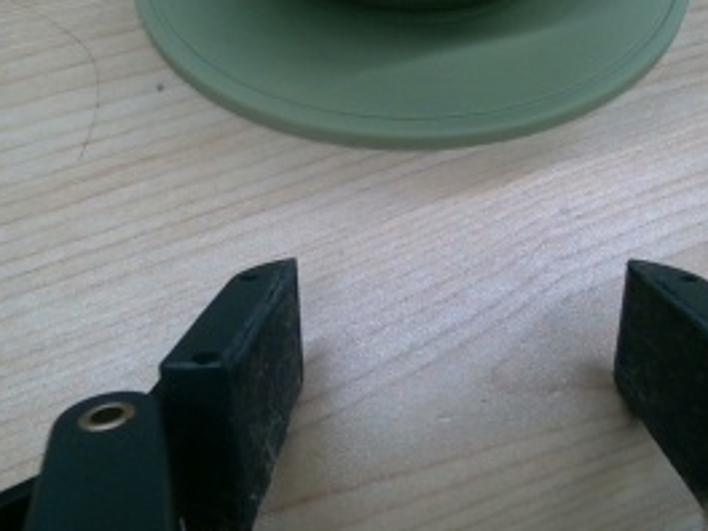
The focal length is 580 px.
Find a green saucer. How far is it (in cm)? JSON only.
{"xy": [349, 73], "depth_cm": 14.2}
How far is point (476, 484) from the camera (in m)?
0.10
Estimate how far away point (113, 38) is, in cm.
15.5
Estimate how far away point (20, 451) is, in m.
0.10
